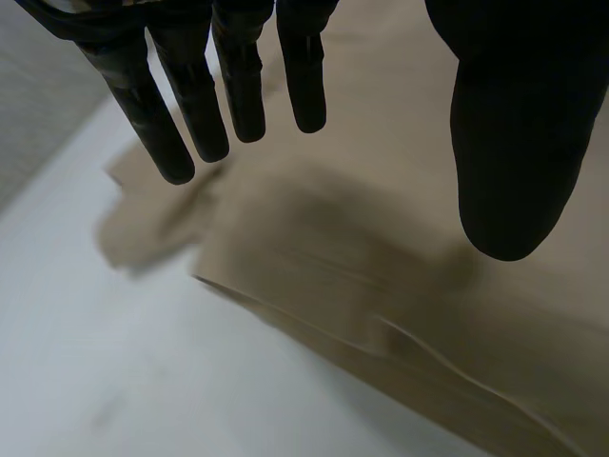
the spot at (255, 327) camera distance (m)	0.34
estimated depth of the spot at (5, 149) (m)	0.61
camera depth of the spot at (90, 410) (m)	0.35
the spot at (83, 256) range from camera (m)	0.47
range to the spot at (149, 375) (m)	0.35
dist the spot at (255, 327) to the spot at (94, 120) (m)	0.57
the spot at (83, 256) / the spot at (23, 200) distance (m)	0.28
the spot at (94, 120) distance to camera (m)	0.68
